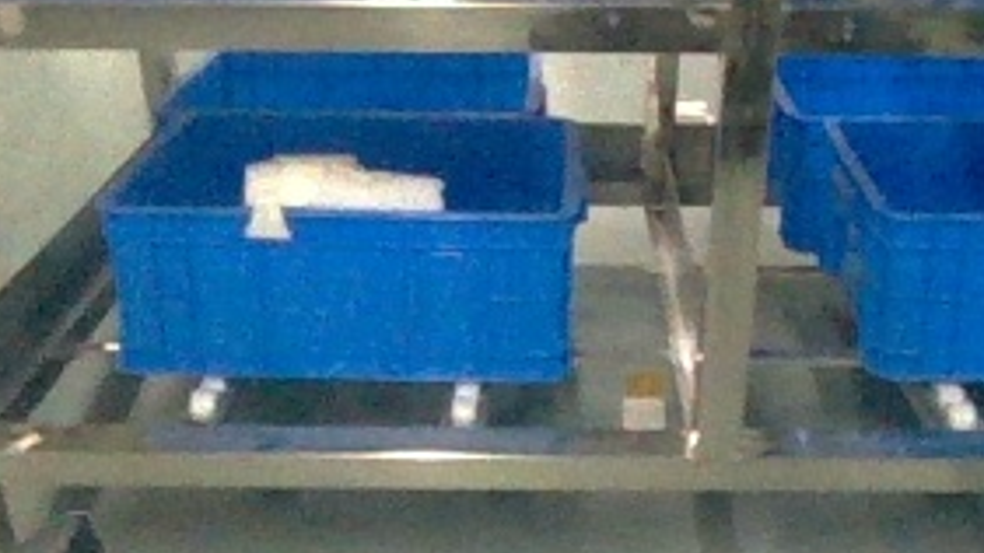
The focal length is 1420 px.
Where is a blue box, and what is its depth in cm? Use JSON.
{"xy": [460, 292], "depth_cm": 126.1}
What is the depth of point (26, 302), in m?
1.409
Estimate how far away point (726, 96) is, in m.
1.032
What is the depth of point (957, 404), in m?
1.299
